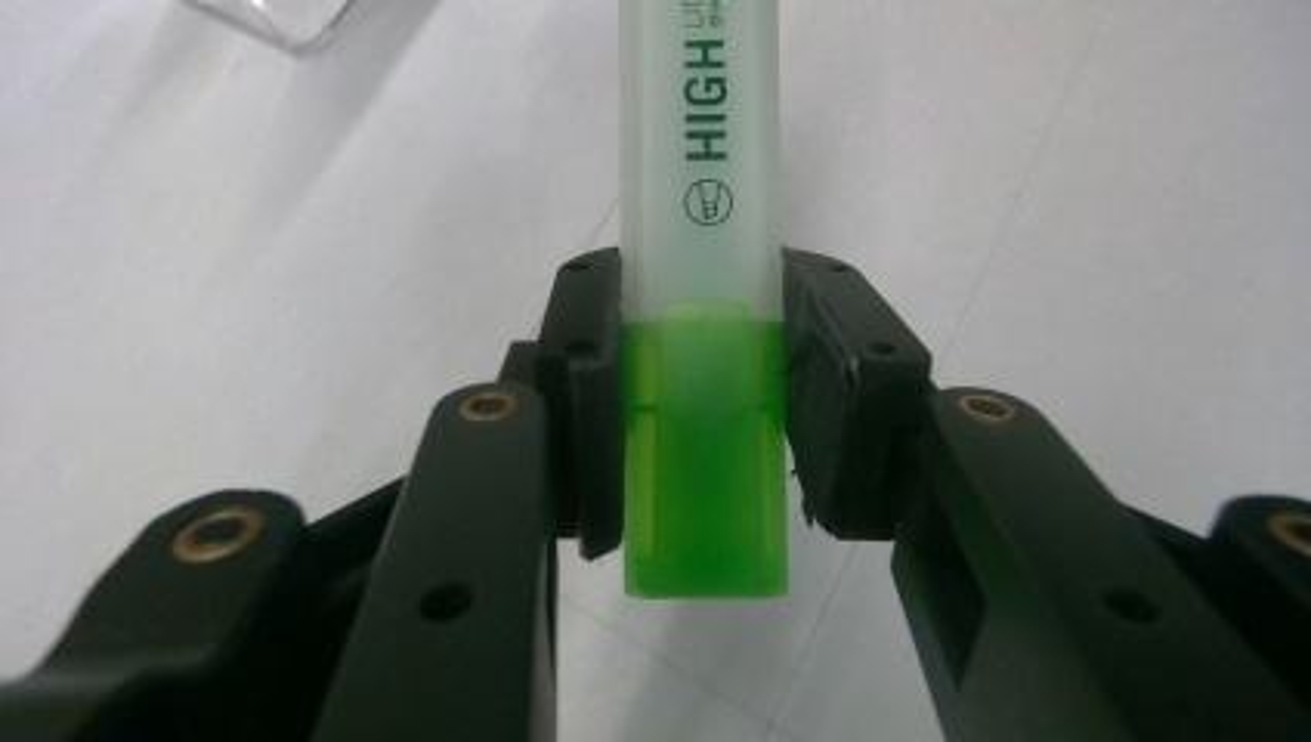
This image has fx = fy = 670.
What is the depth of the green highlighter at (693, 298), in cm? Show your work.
Actual size ≈ 2.1 cm
Edge pixels: (626, 299), (781, 297)
Size in the image = √((781 - 626)² + (299 - 297)²) = 155 px
Depth = focal length × actual size / size in the image = 670 × 2.1 / 155 = 9.1 cm
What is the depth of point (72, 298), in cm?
18.5
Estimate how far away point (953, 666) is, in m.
0.069
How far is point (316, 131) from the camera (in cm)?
19.3
